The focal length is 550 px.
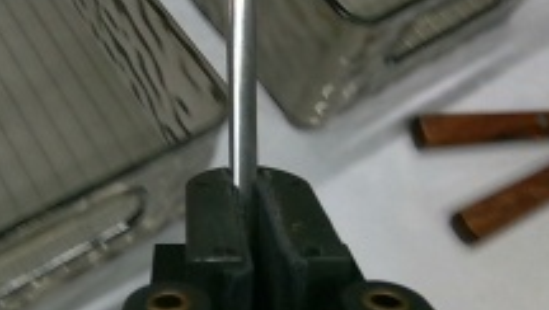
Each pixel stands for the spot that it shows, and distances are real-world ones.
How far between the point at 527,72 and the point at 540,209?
79mm

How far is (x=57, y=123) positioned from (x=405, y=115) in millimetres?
164

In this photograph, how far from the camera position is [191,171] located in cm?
18.3

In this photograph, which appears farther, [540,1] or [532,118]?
[540,1]

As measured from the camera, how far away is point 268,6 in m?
0.23

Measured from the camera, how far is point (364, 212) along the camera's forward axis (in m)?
0.25

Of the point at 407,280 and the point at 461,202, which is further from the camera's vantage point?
the point at 461,202

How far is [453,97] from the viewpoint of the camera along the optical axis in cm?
28.8

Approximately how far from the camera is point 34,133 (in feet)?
0.76

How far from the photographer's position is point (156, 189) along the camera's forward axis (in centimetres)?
17.6

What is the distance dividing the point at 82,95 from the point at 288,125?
96 mm

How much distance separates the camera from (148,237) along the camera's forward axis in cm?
21.6

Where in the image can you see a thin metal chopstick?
(240, 24)

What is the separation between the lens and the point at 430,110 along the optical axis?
0.926ft

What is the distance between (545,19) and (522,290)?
0.16m

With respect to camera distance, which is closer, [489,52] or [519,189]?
[519,189]

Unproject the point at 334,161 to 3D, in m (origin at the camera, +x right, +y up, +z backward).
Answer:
(0.026, -0.003, -0.258)

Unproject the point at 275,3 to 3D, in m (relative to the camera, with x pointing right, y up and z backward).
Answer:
(0.000, 0.060, -0.224)
